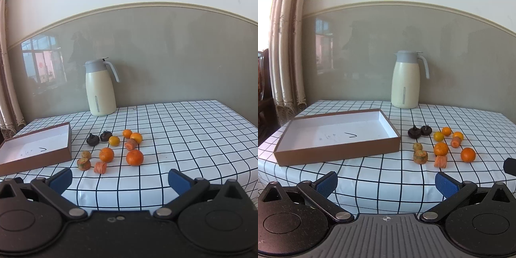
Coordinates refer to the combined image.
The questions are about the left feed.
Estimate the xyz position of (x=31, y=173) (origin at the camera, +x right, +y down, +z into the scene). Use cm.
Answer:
(-28.5, 12.8, 35.2)

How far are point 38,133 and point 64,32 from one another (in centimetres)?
55.2

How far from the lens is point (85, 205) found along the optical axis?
0.936 ft

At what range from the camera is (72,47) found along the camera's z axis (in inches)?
26.02

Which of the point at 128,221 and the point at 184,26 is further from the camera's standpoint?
the point at 184,26

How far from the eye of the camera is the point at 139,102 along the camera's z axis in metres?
0.780

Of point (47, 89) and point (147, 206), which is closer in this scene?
point (147, 206)

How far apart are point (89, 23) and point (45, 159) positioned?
67.7cm

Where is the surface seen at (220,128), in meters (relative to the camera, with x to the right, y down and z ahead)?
(0.329, -0.005, 0.459)

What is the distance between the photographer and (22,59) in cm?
67.1

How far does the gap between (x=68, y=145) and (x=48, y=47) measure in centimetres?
63.6

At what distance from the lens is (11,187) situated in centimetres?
6.3

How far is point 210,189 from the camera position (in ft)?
0.257

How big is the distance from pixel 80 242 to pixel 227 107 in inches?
31.62

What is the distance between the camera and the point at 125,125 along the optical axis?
0.574m

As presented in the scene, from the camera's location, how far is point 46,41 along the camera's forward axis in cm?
63.8

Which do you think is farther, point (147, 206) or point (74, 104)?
point (74, 104)
